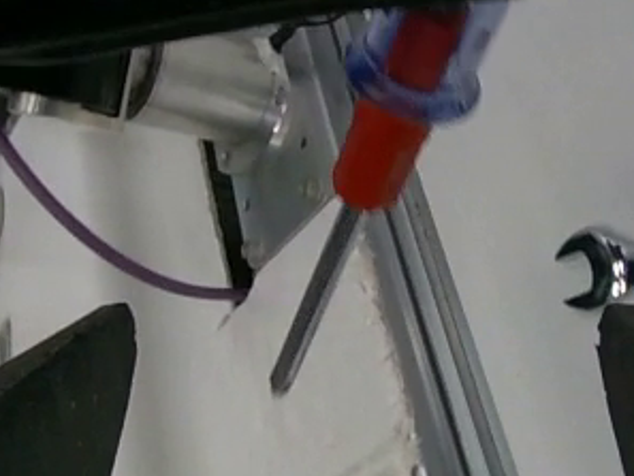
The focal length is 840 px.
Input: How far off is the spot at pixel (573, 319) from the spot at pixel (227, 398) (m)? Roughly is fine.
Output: 0.24 meters.
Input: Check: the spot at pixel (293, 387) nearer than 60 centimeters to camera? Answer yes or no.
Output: Yes.
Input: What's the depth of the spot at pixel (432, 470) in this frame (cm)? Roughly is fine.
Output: 34 centimeters.
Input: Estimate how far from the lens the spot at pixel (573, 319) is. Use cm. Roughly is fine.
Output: 30 centimeters.
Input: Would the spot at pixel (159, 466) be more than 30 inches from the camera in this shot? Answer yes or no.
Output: No.
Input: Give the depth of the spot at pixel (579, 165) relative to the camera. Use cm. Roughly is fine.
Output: 30 centimeters.
